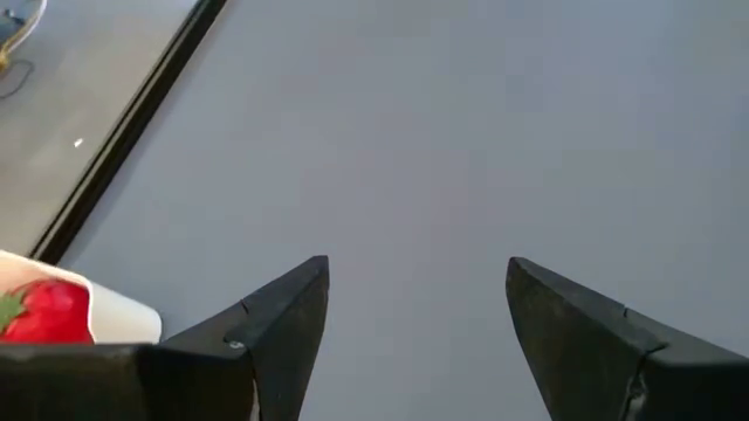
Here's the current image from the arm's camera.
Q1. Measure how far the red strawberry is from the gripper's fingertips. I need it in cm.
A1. About 29.4cm

